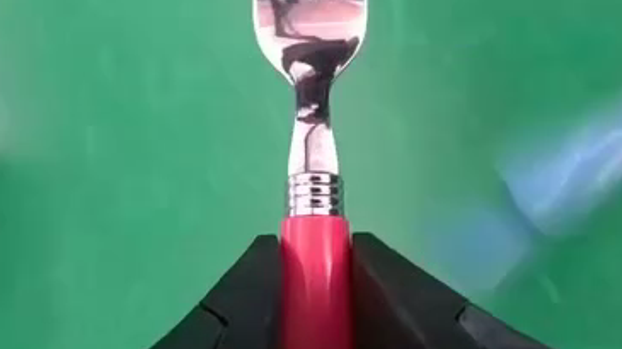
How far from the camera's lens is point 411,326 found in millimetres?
72

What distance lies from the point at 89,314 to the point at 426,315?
0.808ft

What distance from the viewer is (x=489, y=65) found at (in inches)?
9.42

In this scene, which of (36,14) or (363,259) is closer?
(363,259)

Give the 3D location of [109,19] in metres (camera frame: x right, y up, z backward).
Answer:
(-0.124, 0.095, -0.328)

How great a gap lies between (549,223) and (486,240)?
0.02 metres

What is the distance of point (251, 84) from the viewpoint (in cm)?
27.9

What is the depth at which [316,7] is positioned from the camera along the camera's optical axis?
11.9 cm

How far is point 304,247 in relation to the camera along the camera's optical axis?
0.10 m

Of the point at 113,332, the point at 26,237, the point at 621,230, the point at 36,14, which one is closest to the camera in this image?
the point at 621,230

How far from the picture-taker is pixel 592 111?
0.22 meters

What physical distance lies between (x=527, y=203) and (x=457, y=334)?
165 millimetres

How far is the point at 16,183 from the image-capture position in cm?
32.0

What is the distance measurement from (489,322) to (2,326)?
0.30m

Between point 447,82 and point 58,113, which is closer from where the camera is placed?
point 447,82

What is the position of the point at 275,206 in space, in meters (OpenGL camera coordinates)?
(-0.017, -0.015, -0.256)

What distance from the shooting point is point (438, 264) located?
0.739 ft
